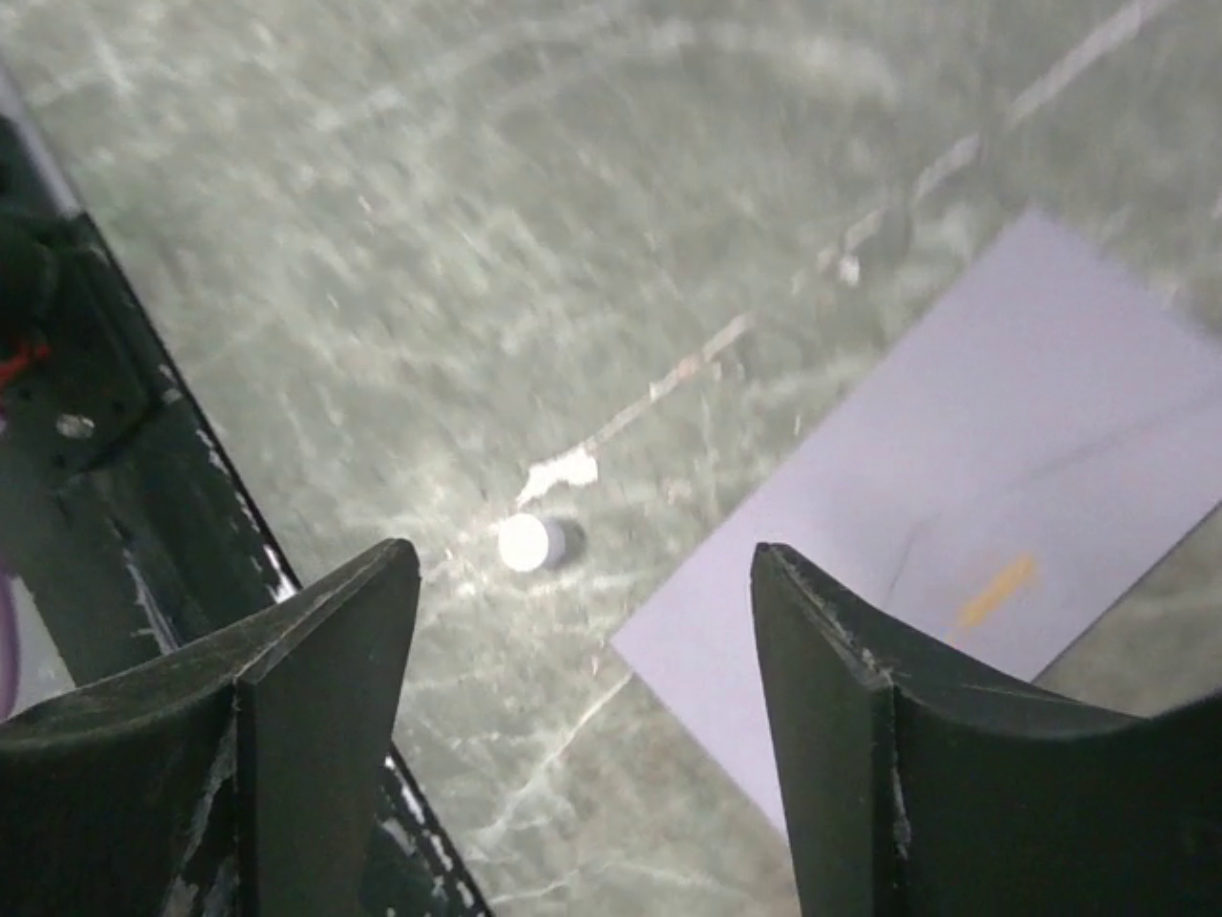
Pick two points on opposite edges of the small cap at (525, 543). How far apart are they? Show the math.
Physical size ~ 2.3 cm
Edges: (499, 543), (562, 543)
Size in pixels = 562 - 499 = 63 px
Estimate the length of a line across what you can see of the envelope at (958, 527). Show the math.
Physical size ~ 10.9 cm
Edges: (842, 404), (1067, 643)
Size in pixels = sqrt((1067 - 842)**2 + (643 - 404)**2) = 328 px
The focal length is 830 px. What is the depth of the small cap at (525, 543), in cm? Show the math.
Distance = focal length * physical size / size in pixels = 830 * 2.3 / 63 = 30.3 cm
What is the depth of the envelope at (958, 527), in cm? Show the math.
Distance = focal length * physical size / size in pixels = 830 * 10.9 / 328 = 27.6 cm
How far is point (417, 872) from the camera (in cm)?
32.6
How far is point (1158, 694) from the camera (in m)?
0.27
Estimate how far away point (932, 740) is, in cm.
6.6
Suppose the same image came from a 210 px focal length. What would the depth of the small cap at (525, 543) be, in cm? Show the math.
Distance = focal length * physical size / size in pixels = 210 * 2.3 / 63 = 7.7 cm
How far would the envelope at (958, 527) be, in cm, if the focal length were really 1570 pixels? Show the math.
Distance = focal length * physical size / size in pixels = 1570 * 10.9 / 328 = 52.2 cm
